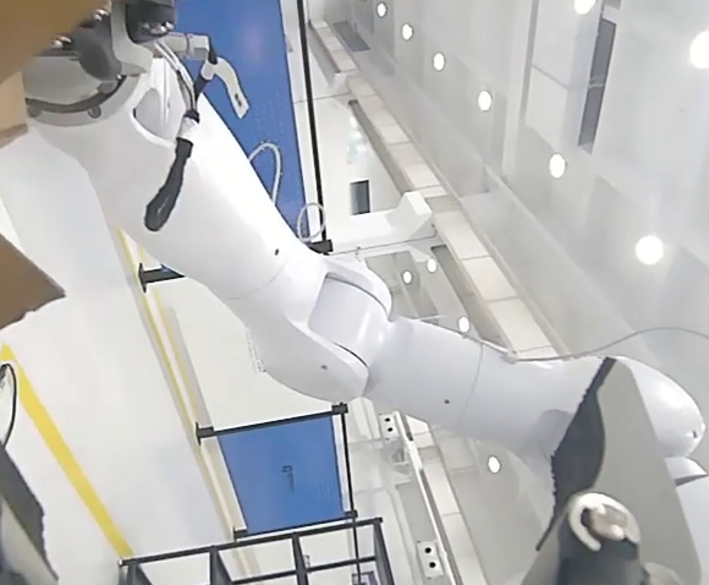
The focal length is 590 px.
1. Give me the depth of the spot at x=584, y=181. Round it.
Roughly 5.4 m
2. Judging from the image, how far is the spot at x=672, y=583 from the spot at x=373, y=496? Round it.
Roughly 5.7 m
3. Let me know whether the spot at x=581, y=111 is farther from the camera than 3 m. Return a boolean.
True
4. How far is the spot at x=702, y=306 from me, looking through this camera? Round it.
Roughly 4.6 m
